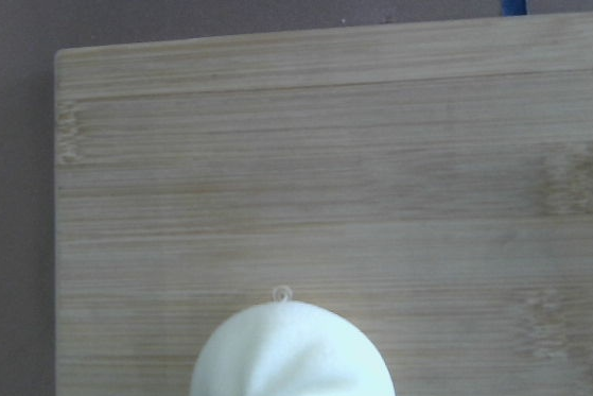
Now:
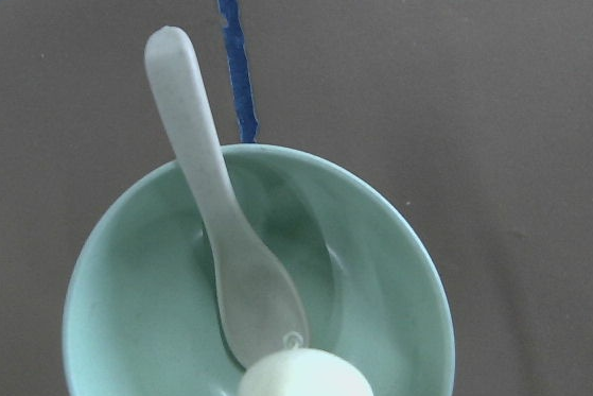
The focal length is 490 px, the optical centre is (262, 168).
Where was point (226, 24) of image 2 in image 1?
out of view
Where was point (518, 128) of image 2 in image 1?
out of view
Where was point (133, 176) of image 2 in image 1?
out of view
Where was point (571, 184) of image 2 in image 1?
out of view
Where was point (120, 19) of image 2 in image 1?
out of view
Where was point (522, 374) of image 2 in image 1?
out of view
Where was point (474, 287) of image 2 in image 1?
out of view
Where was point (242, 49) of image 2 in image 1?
out of view
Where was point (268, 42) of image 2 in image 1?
out of view
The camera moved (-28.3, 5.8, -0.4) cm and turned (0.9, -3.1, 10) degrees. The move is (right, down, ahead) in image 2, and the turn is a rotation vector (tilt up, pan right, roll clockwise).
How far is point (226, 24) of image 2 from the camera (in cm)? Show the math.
Same point in image 1: out of view, so can't triangulate
Estimated depth ≈ 23.4 cm
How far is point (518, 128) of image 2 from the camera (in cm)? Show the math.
Same point in image 1: out of view, so can't triangulate
Estimated depth ≈ 21.1 cm
